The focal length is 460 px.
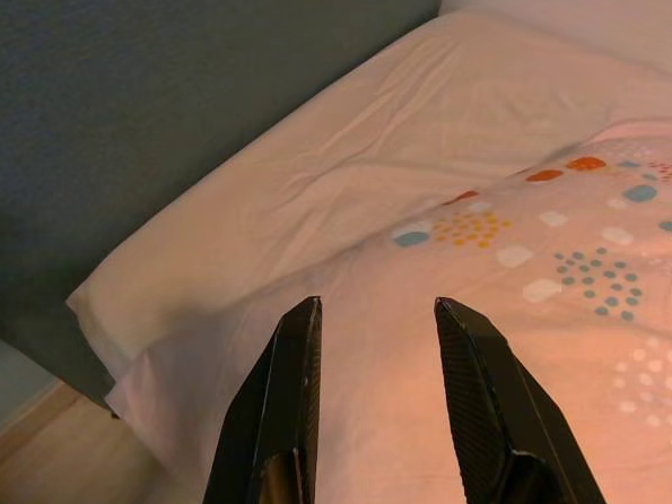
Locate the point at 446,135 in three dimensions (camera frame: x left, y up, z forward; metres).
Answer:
(-0.157, 0.165, 0.646)

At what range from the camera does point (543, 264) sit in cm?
30.1

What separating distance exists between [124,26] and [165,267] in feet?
0.74

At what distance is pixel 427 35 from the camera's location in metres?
0.80

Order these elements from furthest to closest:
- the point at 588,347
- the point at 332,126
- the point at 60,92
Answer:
the point at 332,126
the point at 60,92
the point at 588,347

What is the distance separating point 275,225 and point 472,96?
1.298ft

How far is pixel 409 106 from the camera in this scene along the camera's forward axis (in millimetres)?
680

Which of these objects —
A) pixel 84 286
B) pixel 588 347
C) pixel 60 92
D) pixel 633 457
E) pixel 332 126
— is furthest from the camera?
pixel 332 126

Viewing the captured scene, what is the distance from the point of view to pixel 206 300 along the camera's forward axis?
0.46m

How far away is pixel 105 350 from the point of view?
0.44 meters

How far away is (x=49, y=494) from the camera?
779mm

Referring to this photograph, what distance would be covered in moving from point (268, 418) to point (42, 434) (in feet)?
3.08

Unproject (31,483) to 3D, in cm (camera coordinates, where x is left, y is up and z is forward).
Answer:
(52.1, -39.4, 78.4)

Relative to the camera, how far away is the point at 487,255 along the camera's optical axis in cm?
31.5

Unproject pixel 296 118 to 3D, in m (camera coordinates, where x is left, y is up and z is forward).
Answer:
(0.056, 0.187, 0.642)

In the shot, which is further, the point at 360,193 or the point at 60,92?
the point at 360,193

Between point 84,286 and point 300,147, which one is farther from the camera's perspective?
point 300,147

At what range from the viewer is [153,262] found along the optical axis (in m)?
0.48

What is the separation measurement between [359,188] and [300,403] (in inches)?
19.95

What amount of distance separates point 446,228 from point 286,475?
301mm

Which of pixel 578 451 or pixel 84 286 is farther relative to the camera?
pixel 84 286

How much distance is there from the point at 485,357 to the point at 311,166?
0.52 meters

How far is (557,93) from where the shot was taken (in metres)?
0.72
